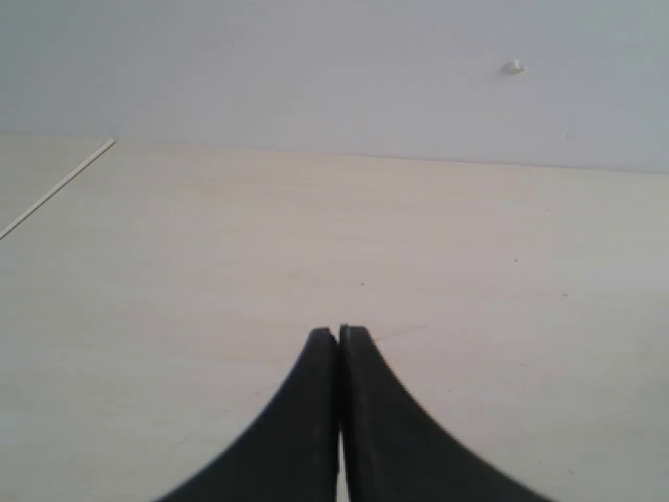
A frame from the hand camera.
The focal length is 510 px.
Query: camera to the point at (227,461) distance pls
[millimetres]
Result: Somewhere near 68 mm.
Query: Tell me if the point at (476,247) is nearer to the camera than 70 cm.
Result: Yes
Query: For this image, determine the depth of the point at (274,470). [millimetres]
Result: It's 65 mm away.
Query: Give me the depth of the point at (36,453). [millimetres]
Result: About 306 mm from the camera.
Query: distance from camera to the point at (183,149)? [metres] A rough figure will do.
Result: Estimated at 0.69 m.
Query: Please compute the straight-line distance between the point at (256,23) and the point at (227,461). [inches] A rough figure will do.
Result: Approximately 24 in.
